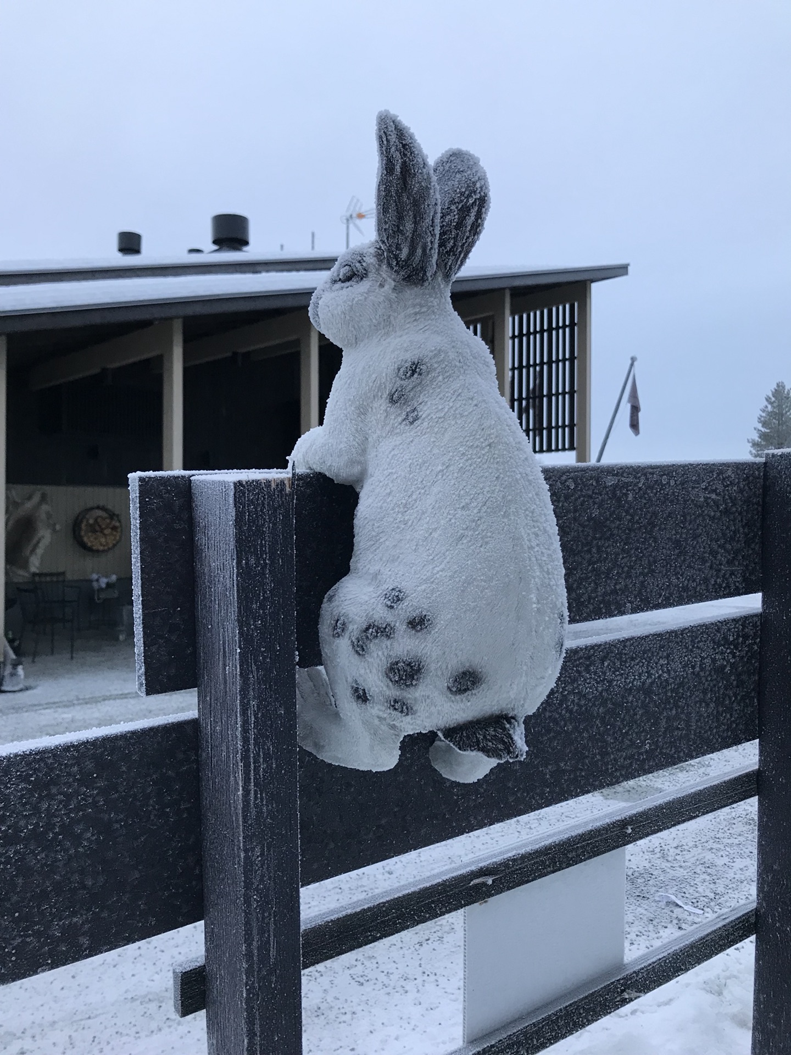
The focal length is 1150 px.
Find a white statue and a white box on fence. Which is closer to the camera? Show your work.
White statue: at (428, 497), depth ~ 99.1 cm
White box on fence: at (542, 942), depth ~ 143.8 cm
Comparison: 99.1 < 143.8
Closer to the camera: white statue
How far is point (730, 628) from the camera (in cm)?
161.0
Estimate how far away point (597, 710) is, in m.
1.410
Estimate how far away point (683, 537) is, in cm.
149.8
